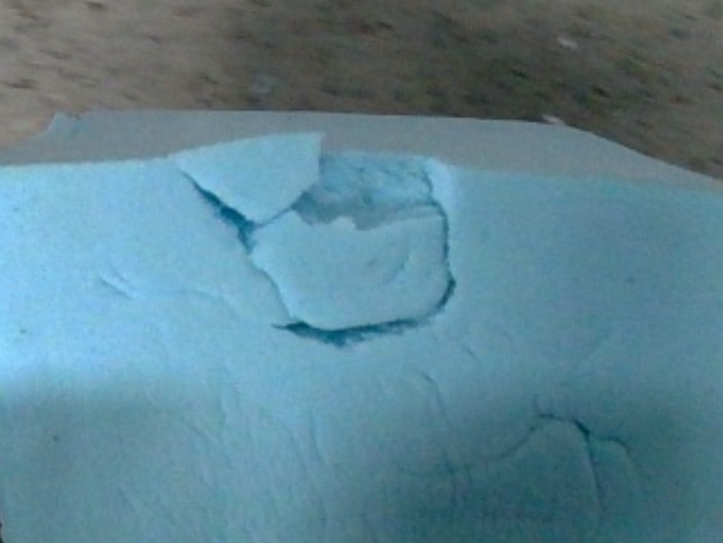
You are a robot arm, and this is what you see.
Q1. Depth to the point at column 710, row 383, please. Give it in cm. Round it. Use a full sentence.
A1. The point at column 710, row 383 has a depth from the camera of 7 cm.

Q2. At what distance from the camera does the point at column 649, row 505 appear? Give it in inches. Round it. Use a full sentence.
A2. The point at column 649, row 505 has a depth from the camera of 3 in.

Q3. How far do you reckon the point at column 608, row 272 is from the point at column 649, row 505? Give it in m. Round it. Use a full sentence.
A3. The estimated distance from the point at column 649, row 505 to the point at column 608, row 272 is 0.02 m.

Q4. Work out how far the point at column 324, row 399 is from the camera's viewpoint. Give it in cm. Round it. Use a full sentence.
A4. In camera coordinates, the point at column 324, row 399 has a depth of 7 cm.

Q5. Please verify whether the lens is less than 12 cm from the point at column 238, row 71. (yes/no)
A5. No

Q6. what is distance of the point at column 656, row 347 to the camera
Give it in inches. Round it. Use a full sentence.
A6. The point at column 656, row 347 is at a depth of 3 in.

